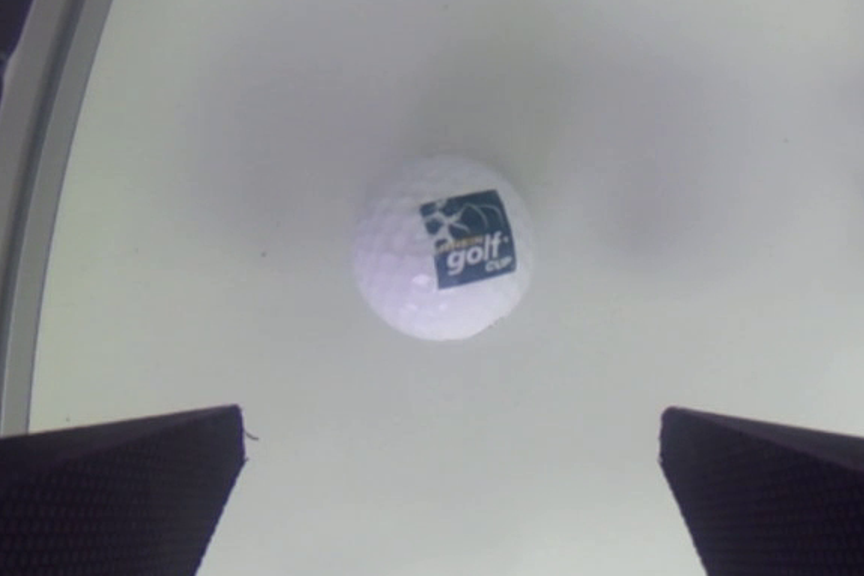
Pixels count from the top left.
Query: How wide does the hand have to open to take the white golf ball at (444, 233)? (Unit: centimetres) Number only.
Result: 4.0
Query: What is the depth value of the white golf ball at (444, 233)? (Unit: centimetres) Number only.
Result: 14.2
